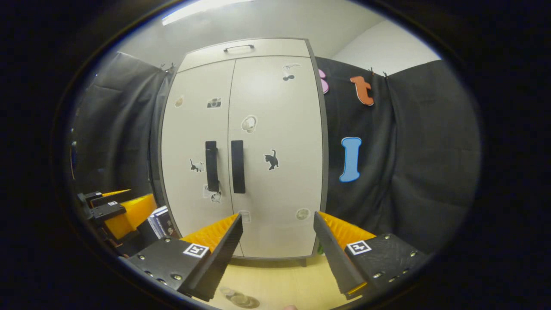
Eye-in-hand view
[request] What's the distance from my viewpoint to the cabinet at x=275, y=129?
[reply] about 0.355 m
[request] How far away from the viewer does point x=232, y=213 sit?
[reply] about 0.369 m
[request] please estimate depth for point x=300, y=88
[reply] about 0.347 m
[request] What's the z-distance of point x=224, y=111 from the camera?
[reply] about 0.347 m
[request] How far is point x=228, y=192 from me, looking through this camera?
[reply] about 0.363 m
